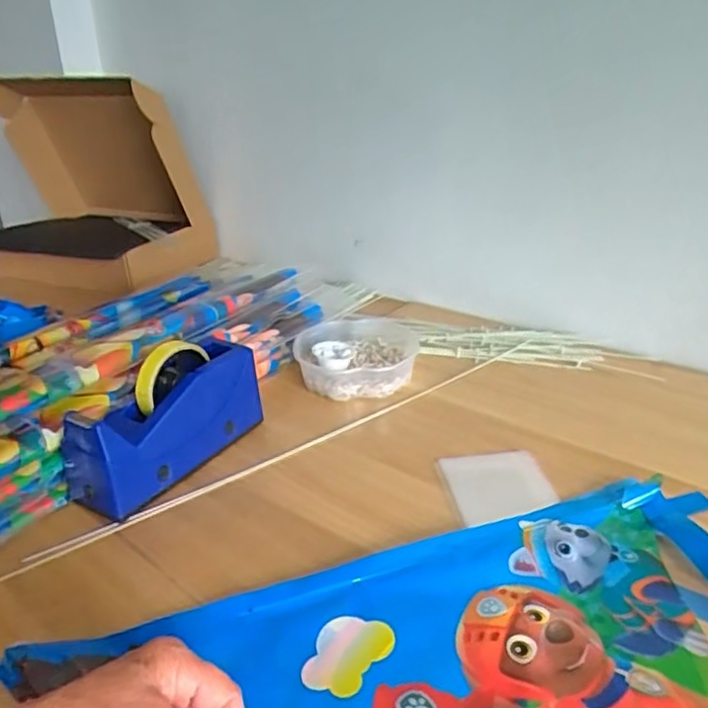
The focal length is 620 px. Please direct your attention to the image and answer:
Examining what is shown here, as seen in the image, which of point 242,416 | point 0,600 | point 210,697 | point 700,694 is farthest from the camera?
point 242,416

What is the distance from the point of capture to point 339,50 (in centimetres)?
66.5

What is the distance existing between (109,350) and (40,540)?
213 mm

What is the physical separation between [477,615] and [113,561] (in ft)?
0.99

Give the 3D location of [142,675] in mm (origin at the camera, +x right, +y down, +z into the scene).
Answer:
(-105, 161, 310)

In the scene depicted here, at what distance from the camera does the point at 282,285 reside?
2.944ft

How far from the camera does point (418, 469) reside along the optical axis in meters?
0.62

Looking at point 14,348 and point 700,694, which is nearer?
point 700,694

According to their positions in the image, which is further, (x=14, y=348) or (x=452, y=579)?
(x=14, y=348)

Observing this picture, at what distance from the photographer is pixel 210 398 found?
630 millimetres

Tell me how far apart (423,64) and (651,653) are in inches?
27.35

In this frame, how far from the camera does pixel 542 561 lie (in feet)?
1.62

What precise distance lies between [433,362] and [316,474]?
0.27 m

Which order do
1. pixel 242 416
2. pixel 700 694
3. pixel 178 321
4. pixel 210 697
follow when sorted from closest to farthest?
pixel 210 697, pixel 700 694, pixel 242 416, pixel 178 321

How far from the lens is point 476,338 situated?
0.86m

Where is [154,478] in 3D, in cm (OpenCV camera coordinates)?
(-18.9, 11.8, 59.0)

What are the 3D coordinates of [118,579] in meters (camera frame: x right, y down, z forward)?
(-0.190, 0.182, 0.500)

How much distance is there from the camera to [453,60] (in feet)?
2.73

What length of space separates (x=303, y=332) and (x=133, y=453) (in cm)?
33.0

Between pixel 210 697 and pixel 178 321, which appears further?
pixel 178 321

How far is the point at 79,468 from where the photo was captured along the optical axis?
1.905 ft

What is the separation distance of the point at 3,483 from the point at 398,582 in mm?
355

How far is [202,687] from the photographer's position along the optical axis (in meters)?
0.33
